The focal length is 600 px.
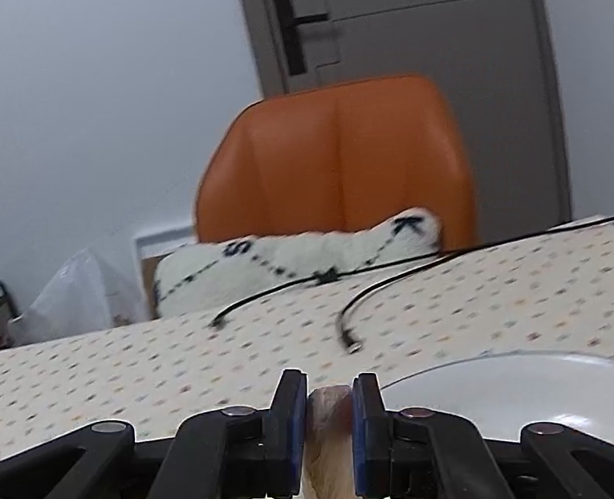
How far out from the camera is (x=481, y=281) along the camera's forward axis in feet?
1.681

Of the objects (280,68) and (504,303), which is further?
(280,68)

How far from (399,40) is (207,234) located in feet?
3.161

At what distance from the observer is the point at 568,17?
1.465 meters

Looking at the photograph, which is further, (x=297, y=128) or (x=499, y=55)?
(x=499, y=55)

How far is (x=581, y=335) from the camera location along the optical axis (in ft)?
1.283

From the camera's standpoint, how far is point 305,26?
163.0cm

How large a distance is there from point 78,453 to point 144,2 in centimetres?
175.8

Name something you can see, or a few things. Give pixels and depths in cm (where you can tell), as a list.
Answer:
- orange chair (338,157): 98.5 cm
- pale peeled fruit segment (335,482)

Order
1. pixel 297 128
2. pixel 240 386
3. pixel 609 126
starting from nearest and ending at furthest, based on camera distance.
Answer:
pixel 240 386 → pixel 297 128 → pixel 609 126

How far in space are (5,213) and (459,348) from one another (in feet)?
5.850

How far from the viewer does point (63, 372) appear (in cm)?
52.8

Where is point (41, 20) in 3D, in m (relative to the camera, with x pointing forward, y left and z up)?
(1.615, 0.819, 0.693)

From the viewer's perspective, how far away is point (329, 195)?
3.269 ft

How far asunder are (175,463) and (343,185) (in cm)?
92.0

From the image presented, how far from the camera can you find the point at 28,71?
1.662m

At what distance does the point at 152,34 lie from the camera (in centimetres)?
164.2

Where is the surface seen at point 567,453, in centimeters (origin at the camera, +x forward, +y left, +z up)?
(8.0, -3.8, -3.1)
